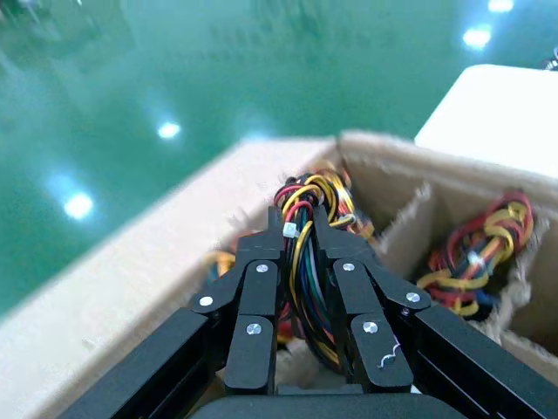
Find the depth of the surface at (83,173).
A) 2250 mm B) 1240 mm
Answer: A)
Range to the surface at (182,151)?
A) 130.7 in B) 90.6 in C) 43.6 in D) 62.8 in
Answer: B)
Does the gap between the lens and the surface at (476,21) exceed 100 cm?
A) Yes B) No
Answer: A)
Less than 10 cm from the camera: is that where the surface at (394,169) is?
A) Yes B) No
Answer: B)
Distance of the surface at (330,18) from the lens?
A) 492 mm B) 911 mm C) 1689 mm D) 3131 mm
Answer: D)
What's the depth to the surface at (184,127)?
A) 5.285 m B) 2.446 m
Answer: B)
